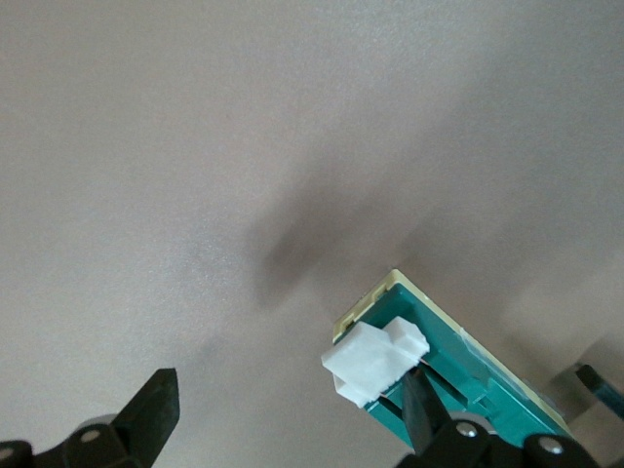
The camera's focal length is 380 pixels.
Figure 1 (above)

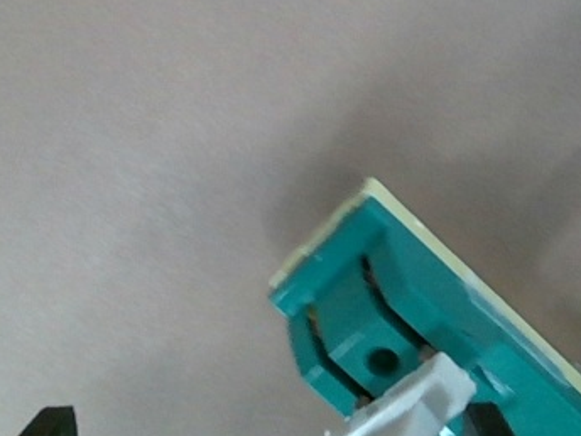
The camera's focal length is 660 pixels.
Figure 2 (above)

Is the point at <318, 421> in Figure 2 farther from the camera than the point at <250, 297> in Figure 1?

yes

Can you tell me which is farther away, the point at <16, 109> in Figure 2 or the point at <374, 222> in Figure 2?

the point at <16, 109> in Figure 2

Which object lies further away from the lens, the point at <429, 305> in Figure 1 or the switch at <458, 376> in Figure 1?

the point at <429, 305> in Figure 1

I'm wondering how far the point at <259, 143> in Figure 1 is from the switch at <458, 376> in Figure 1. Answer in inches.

5.0 inches

